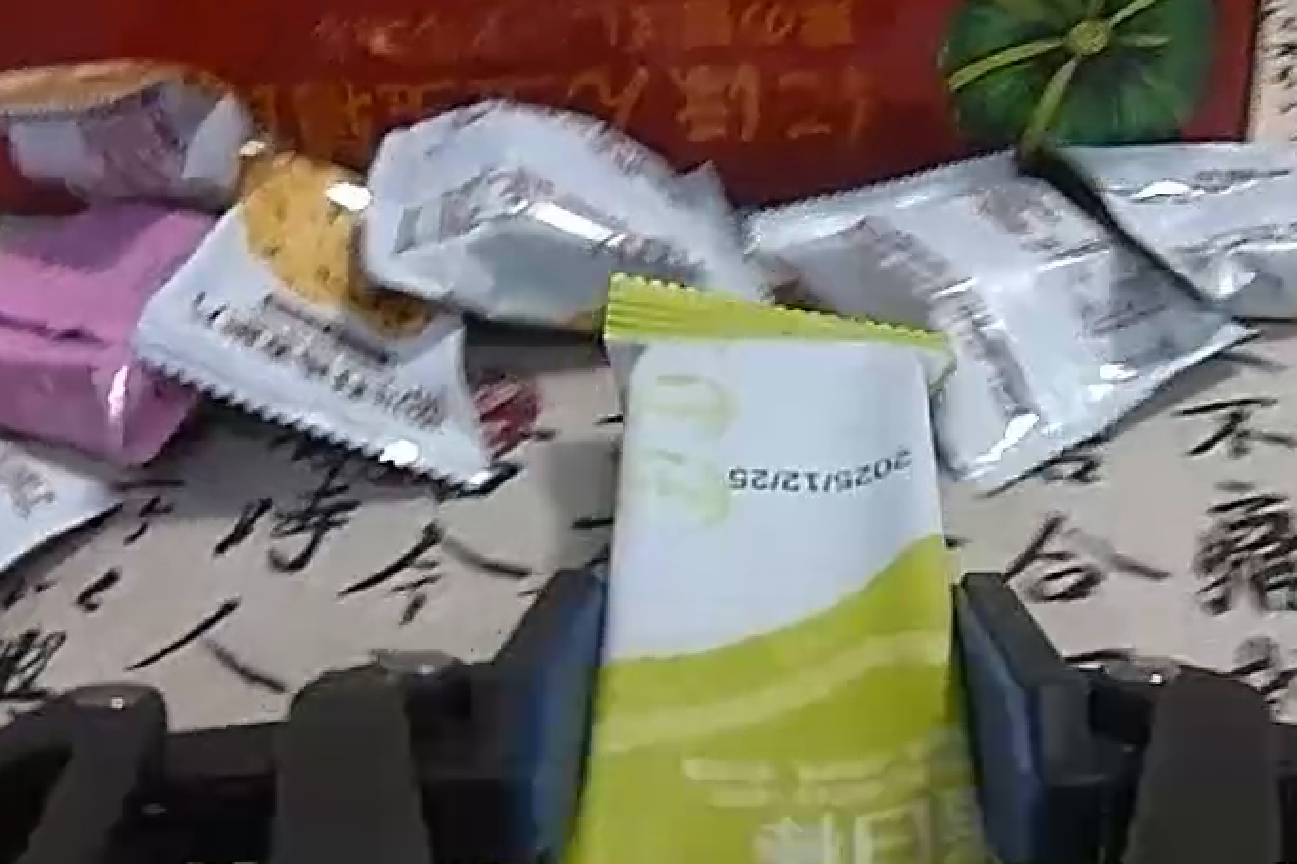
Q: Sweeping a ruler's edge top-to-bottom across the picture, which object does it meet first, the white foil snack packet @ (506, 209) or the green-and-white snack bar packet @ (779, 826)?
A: the white foil snack packet
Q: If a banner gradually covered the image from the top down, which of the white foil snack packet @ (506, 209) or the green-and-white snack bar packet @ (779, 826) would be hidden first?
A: the white foil snack packet
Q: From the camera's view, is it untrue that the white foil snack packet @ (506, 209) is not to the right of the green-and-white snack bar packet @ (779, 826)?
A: no
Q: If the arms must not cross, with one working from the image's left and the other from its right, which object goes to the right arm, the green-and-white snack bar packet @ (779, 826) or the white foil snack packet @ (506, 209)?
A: the green-and-white snack bar packet
